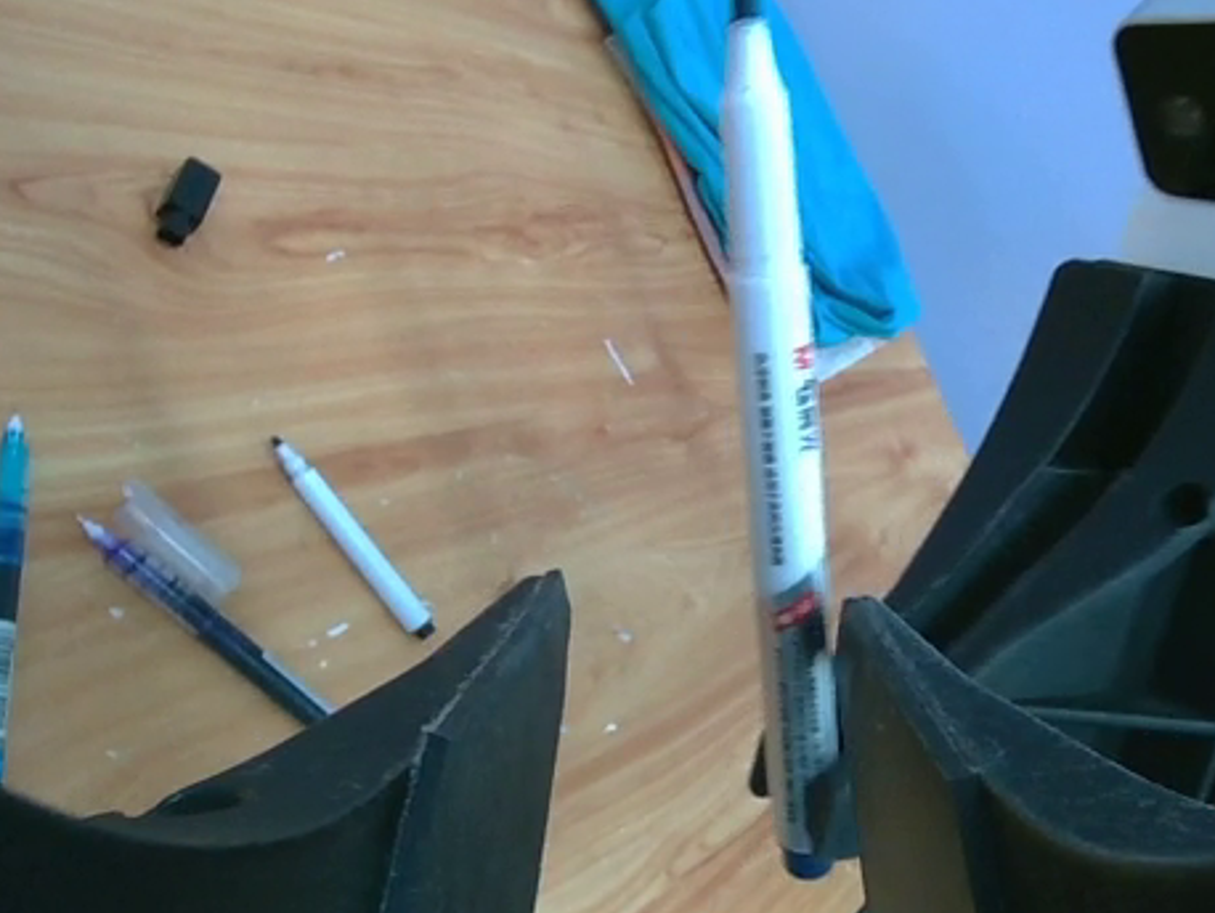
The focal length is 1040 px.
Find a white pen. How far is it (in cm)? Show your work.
Position in the image: (330, 510)
Opposite edges: (271, 439), (428, 633)
Size in the image = √((428 − 271)² + (633 − 439)²) = 250 px
Real size ≈ 8.5 cm
Depth = focal length × real size / size in the image = 1040 × 8.5 / 250 = 35.4 cm
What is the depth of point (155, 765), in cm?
28.8
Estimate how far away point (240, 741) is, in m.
0.308
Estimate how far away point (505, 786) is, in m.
0.104
